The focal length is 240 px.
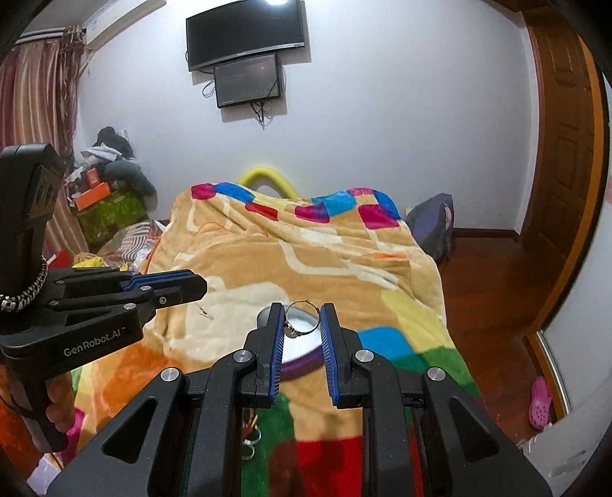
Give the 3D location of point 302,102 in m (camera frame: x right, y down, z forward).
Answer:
(0.026, -0.880, 1.179)

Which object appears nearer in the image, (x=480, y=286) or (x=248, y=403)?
(x=248, y=403)

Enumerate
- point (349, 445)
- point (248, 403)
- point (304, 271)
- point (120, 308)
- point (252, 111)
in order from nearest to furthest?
point (248, 403)
point (120, 308)
point (349, 445)
point (304, 271)
point (252, 111)

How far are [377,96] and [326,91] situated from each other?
30.4 cm

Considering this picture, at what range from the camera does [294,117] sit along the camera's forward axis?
48.77 inches

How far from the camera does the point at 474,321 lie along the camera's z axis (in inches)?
34.99

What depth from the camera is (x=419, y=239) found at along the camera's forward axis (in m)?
1.240

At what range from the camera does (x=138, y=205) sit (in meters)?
1.545

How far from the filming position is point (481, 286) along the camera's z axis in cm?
106.8

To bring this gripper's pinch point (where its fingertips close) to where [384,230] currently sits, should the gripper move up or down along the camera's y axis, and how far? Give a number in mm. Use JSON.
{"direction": "up", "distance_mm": 101}

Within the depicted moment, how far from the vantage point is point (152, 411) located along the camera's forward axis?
0.052 meters

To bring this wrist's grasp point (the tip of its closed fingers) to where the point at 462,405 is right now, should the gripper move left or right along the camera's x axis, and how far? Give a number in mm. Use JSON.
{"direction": "right", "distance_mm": 48}

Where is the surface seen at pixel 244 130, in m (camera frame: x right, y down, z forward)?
(-0.333, -0.760, 1.307)

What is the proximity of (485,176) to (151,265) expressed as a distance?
1.961 metres

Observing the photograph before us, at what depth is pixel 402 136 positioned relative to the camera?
120.9 centimetres

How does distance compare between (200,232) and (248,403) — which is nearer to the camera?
(248,403)

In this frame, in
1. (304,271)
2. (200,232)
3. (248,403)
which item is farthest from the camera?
(200,232)

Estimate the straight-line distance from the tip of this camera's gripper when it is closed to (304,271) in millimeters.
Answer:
264

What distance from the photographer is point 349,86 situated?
109.2 centimetres

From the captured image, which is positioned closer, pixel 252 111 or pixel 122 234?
pixel 122 234

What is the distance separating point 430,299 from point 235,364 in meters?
0.484

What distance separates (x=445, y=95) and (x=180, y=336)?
1686 millimetres

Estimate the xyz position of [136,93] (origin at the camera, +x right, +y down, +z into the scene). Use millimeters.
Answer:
(-1210, -1192, 1145)

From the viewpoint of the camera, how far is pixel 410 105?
109.1 cm

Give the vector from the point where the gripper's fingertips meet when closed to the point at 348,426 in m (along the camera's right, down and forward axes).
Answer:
(0.045, 0.125, 0.043)

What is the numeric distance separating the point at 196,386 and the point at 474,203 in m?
1.894

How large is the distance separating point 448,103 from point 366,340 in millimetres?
1537
